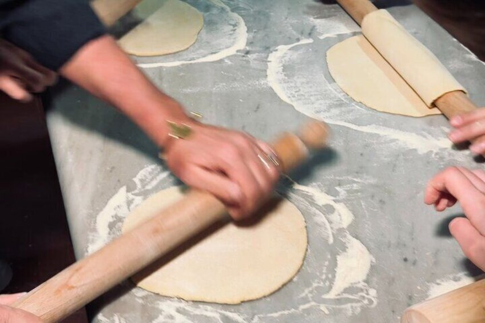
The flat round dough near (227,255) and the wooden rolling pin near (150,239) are 0.10 m apart.
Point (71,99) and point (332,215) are 0.42 m apart.
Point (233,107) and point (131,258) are 0.35 m apart.
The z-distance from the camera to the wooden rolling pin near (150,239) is 0.82 m.
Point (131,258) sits 0.81 m from the camera.
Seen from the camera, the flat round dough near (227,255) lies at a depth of 0.87 m.
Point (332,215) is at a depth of 0.93 m.
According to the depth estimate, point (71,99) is 1.09 m from the camera.
